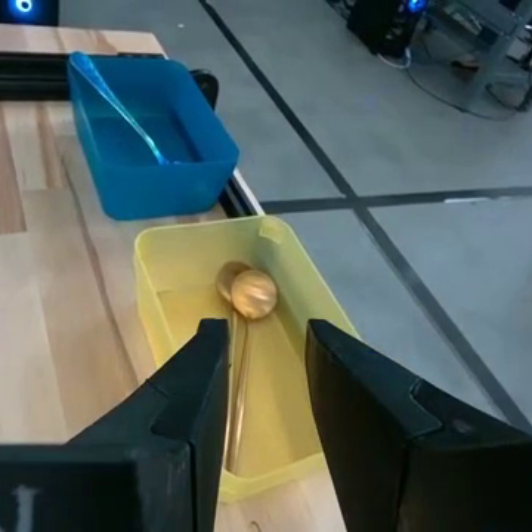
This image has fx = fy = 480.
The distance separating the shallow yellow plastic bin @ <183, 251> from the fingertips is 0.269m.
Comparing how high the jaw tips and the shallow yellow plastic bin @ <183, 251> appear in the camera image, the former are lower.
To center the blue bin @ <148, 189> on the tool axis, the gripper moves 0.083m left and 0.033m down.
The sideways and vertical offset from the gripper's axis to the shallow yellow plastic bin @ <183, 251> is 0.048m left and 0.068m down.
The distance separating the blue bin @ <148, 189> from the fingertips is 0.328m.
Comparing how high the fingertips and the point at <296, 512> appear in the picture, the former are higher.
